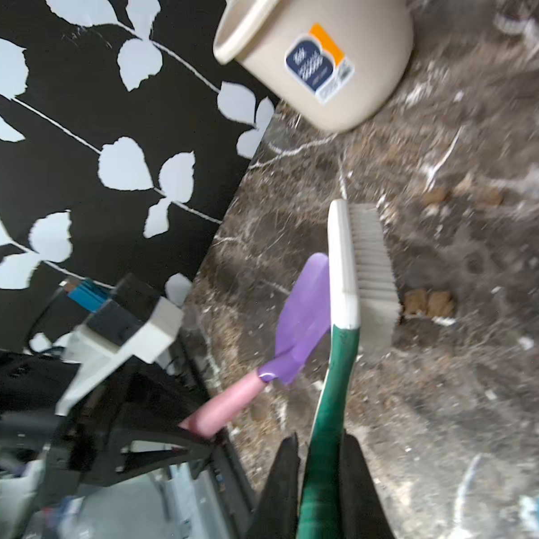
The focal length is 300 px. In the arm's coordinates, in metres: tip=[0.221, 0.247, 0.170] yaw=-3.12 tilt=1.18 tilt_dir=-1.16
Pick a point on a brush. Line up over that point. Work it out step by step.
Brush: at (373, 271)
Where the gripper would land: (484, 468)
Offset right in the image: about 0.013 m (measured parallel to the ground, though from here the point appears left of the landing spot)
Offset up in the image: about 0.070 m
Image right, in the arm's axes = (cos(yaw), sin(yaw)) = (cos(-3.12), sin(-3.12)) = (-1.000, -0.022)
Image up, in the arm's axes = (-sin(yaw), cos(yaw)) = (0.022, -1.000)
Move = offset right * image right + offset up * image up = 0.013 * (-1.000, -0.022) + 0.070 * (0.022, -1.000) = (-0.011, -0.070) m
New position = tip + move = (0.221, 0.247) + (-0.011, -0.070) = (0.210, 0.177) m
Distance to move = sqrt((-0.011)^2 + (-0.070)^2) = 0.071 m
Lined up to begin with (within 0.02 m)? 0.071 >= 0.02, so no
